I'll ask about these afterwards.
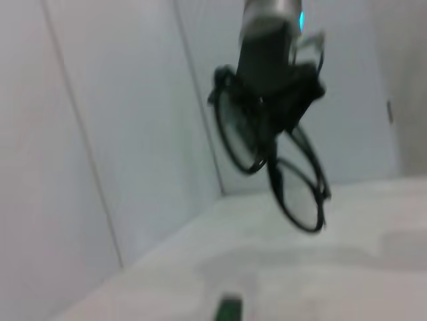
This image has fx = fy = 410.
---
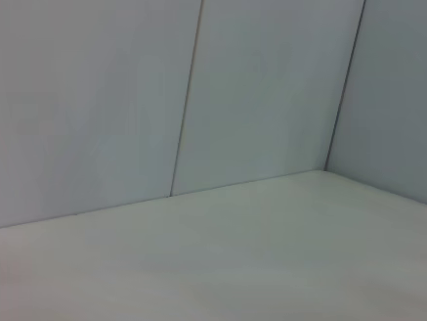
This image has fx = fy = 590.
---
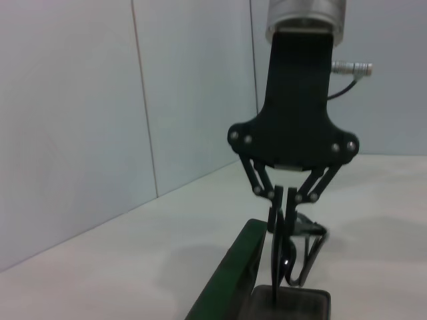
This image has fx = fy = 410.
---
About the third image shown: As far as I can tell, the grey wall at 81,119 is 55.1 cm from the camera.
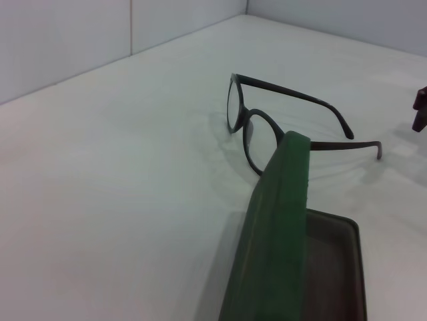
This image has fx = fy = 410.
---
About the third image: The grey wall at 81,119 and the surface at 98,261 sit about 19.2 cm from each other.
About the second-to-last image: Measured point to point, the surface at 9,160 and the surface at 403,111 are 71.2 cm apart.
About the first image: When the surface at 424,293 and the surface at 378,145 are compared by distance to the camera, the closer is the surface at 424,293.
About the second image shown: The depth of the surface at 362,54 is 95.4 cm.
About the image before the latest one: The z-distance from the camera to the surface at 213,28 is 80.6 cm.
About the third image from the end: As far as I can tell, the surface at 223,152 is 76.9 cm from the camera.
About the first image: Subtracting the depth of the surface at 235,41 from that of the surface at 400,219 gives -26.9 cm.
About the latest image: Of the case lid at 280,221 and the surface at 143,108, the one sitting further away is the surface at 143,108.
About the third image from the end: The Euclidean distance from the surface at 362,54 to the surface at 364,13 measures 6.3 cm.
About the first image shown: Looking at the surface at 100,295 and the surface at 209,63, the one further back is the surface at 209,63.
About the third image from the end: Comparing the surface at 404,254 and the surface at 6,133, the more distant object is the surface at 404,254.
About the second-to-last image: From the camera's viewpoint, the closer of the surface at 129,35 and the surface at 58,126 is the surface at 58,126.
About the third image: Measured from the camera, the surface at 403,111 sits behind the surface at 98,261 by 33.3 cm.
